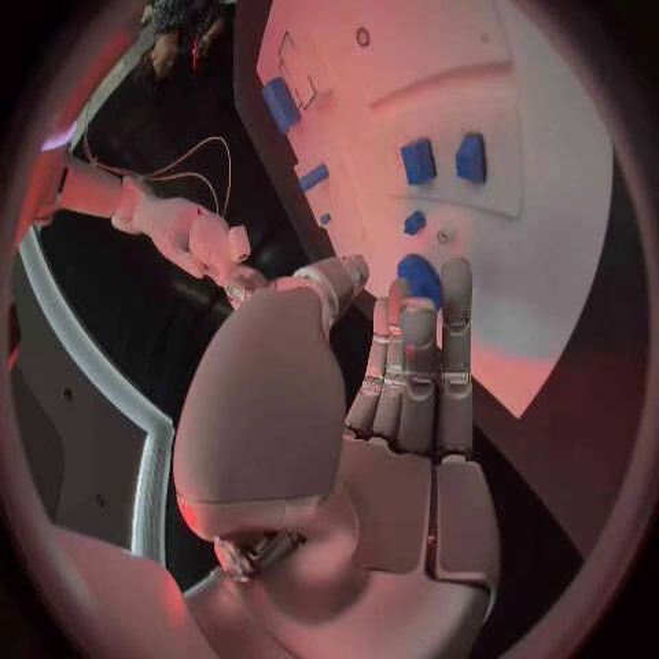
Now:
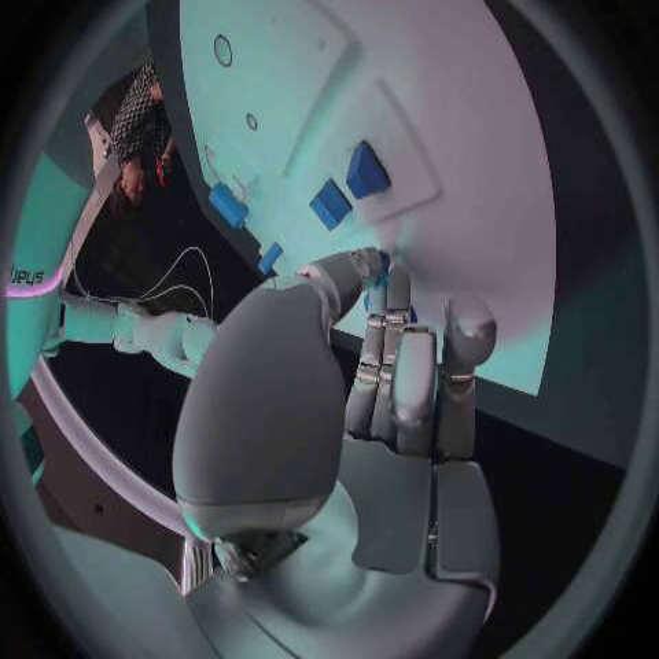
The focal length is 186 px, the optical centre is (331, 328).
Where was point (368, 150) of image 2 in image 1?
[480, 143]
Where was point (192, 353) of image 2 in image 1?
[198, 247]
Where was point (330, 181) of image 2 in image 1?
[425, 140]
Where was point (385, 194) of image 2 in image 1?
[475, 186]
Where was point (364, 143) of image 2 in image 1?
[480, 136]
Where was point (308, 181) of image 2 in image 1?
[398, 126]
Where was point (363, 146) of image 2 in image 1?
[478, 137]
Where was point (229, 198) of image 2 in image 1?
[286, 98]
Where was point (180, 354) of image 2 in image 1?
[183, 246]
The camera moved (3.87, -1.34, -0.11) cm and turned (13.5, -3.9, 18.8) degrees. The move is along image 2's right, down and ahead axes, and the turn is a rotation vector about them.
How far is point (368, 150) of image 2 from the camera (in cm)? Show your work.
Same point in image 1: (480, 143)
Lens distortion: too large to triangulate
Depth by eye: about 7.6 cm
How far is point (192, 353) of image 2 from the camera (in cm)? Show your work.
Same point in image 1: (198, 247)
Lens distortion: too large to triangulate
Depth by eye: about 31.8 cm
